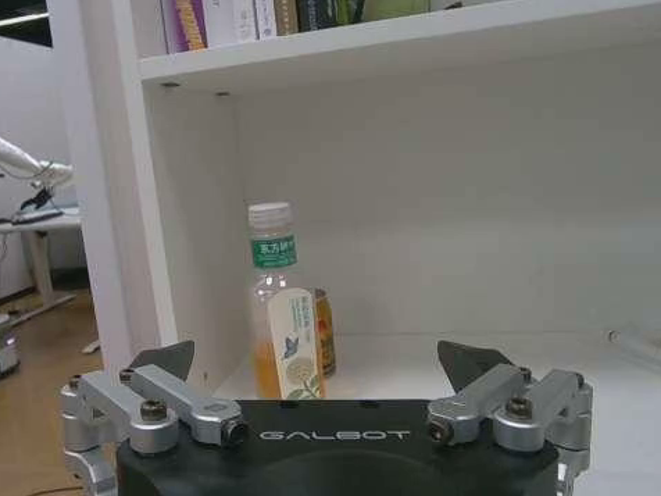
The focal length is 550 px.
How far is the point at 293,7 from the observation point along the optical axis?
484 millimetres

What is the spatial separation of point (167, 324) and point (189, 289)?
45 mm

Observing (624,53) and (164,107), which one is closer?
(164,107)

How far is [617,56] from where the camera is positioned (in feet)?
2.016

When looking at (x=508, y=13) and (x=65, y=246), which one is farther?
(x=65, y=246)

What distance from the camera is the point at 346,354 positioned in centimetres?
66.9

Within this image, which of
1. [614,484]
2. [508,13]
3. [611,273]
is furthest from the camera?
[611,273]

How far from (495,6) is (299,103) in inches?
12.67

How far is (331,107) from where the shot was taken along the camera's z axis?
0.680 metres

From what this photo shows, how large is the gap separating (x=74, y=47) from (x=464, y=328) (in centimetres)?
64.9

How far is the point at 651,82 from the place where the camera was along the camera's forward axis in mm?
615

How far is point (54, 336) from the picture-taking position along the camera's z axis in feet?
10.553

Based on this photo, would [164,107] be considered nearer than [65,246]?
Yes

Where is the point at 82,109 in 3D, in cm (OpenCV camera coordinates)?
(-35.2, -19.7, 74.0)

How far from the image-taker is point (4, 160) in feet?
8.616

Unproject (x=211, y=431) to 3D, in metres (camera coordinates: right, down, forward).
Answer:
(-0.030, 0.046, 0.137)

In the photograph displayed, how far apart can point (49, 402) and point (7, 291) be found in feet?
6.714

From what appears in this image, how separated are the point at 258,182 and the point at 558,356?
16.19 inches

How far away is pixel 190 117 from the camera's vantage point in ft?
1.854

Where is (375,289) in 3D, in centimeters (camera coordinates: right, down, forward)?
(5.7, 5.3, 71.8)

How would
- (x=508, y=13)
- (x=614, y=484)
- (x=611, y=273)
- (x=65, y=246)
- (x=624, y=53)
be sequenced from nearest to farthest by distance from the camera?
(x=614, y=484), (x=508, y=13), (x=624, y=53), (x=611, y=273), (x=65, y=246)

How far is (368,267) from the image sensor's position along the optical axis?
0.714 m

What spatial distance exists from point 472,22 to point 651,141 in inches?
13.10
